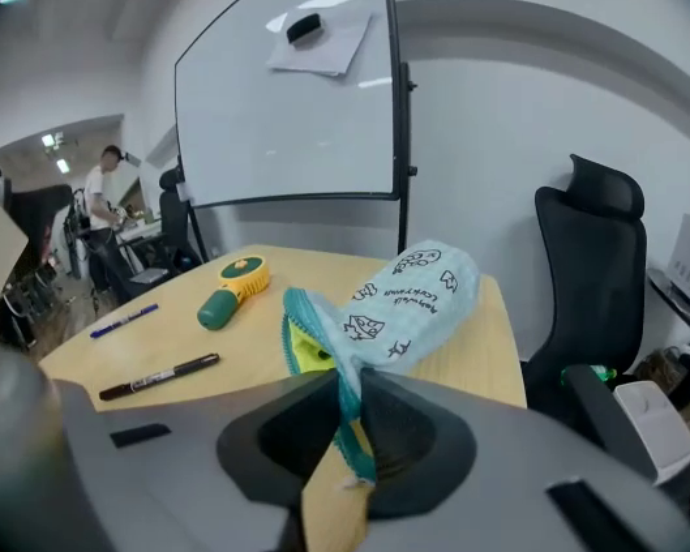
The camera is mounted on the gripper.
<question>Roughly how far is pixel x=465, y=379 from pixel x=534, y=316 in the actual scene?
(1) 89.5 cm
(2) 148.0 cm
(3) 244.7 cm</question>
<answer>(1)</answer>
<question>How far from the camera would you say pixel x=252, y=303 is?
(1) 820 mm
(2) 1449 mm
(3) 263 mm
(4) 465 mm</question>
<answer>(3)</answer>
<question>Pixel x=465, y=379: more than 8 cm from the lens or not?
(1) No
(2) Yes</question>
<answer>(2)</answer>
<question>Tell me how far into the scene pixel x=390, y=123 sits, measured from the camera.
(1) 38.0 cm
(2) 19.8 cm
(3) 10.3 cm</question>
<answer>(1)</answer>
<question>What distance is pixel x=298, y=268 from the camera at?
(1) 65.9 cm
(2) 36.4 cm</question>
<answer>(2)</answer>
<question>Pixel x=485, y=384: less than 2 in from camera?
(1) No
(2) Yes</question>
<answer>(1)</answer>
